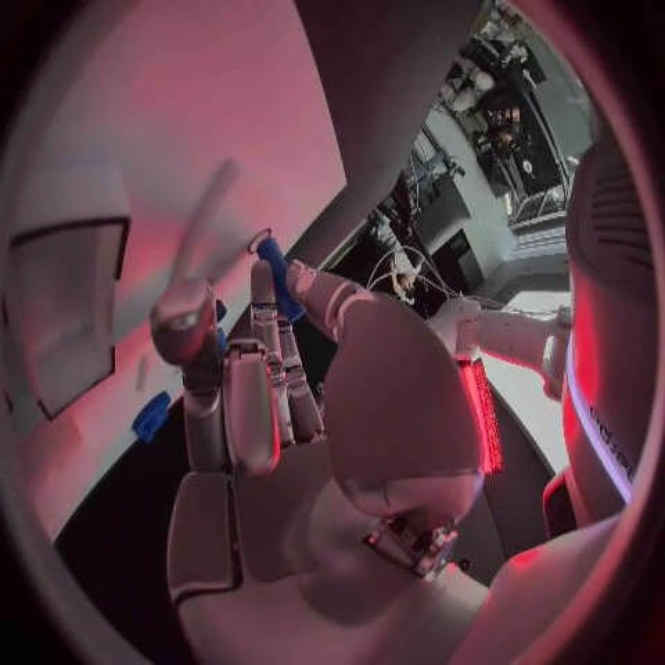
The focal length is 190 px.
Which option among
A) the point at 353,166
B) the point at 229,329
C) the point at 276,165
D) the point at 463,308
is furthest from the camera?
the point at 463,308

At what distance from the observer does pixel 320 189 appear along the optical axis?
0.503 ft

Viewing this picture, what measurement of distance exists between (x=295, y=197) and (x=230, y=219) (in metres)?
0.062

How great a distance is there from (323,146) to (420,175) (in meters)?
1.471

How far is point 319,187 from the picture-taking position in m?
0.149

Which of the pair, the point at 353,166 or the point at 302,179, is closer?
the point at 302,179

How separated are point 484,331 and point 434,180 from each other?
1.284 metres

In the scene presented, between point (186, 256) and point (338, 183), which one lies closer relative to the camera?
point (186, 256)

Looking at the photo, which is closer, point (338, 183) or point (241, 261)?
point (241, 261)

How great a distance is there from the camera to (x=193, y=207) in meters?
0.061

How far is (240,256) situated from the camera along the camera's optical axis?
128mm

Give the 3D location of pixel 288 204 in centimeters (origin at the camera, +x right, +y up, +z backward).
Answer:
(-3.0, 8.0, -13.1)

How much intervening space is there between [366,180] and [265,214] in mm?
207

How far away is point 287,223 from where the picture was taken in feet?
0.511

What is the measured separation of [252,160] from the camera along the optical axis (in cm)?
7.0

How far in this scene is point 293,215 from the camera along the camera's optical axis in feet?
0.498

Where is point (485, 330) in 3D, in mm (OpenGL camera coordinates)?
(357, 3, -331)

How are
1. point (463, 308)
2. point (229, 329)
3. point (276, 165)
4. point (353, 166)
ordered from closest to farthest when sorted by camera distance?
point (276, 165)
point (353, 166)
point (229, 329)
point (463, 308)

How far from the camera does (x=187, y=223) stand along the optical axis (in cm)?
6.3

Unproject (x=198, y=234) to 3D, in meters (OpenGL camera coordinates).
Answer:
(-0.063, 0.038, -0.074)

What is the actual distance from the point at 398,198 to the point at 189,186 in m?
0.690

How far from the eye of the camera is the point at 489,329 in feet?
1.060
